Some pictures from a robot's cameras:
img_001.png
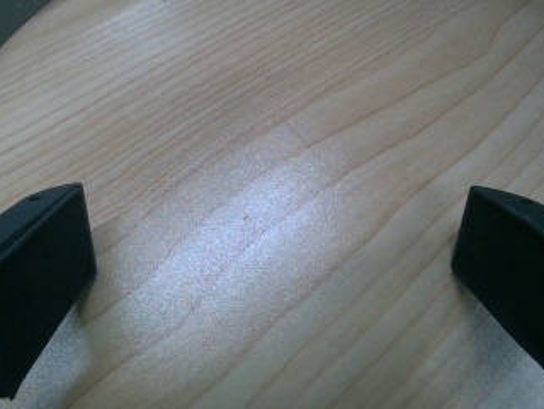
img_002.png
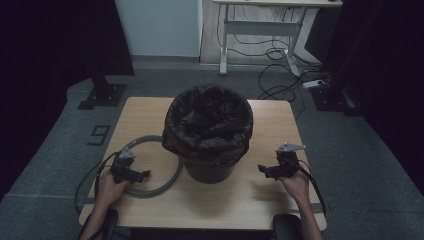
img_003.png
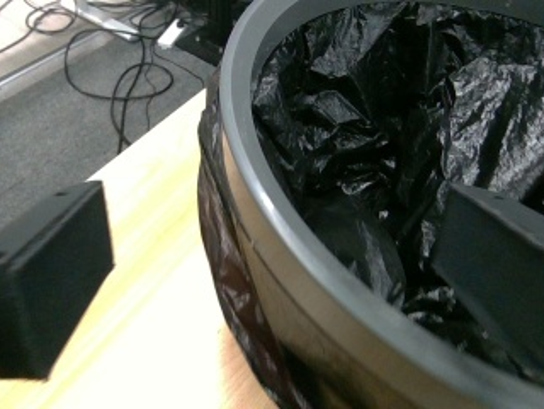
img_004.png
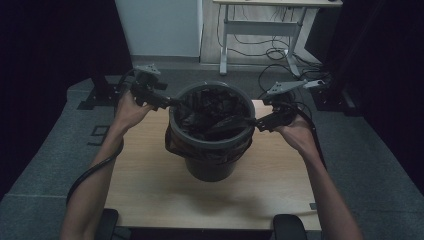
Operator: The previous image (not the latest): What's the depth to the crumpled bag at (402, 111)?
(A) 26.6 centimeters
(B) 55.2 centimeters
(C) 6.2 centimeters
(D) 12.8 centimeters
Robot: (A)
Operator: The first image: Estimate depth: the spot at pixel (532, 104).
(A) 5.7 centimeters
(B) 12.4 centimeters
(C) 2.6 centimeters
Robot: (B)
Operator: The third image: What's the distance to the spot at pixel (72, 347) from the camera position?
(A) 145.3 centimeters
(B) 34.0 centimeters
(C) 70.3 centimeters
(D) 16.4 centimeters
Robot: (B)
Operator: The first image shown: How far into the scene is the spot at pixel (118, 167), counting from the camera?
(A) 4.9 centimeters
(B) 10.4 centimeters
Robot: (B)
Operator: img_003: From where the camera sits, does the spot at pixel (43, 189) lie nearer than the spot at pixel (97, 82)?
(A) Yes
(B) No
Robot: (A)
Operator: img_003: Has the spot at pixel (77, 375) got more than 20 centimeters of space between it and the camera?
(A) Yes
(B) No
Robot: (A)
